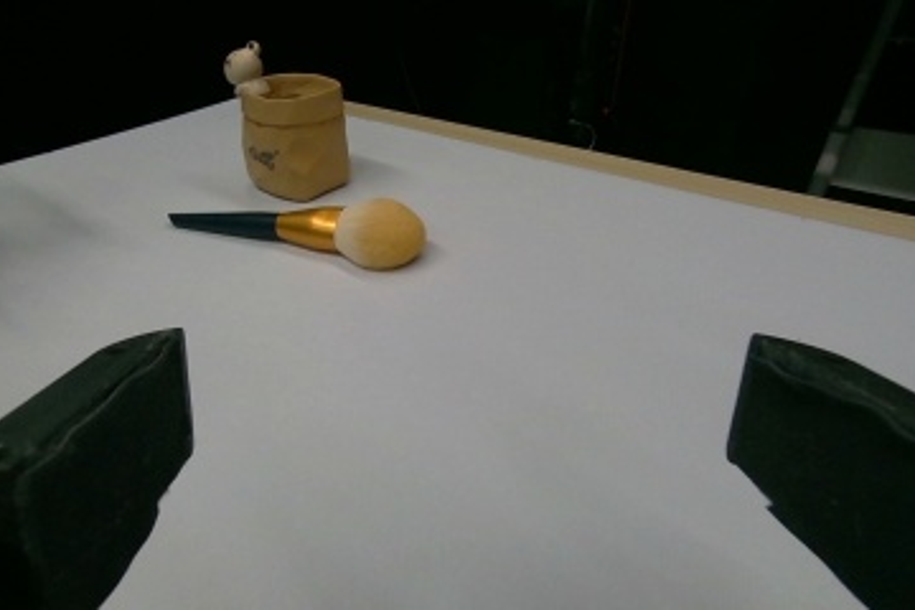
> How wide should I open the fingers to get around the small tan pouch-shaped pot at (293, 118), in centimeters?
7.6
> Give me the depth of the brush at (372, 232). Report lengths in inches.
12.6
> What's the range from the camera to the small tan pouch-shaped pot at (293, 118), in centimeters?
38.6
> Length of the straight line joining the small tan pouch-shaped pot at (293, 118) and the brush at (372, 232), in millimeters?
126
